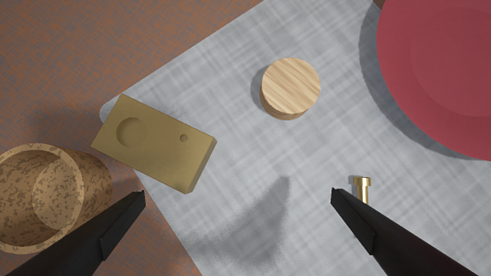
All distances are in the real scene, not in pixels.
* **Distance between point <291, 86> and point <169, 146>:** 9.8 cm
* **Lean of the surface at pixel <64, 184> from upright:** 90°
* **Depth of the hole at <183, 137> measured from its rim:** 0.4 cm
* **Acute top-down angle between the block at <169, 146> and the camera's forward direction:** 69°
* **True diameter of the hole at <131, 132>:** 2.2 cm
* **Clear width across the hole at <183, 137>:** 0.6 cm
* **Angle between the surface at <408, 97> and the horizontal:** 23°
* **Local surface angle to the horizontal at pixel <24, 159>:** 88°
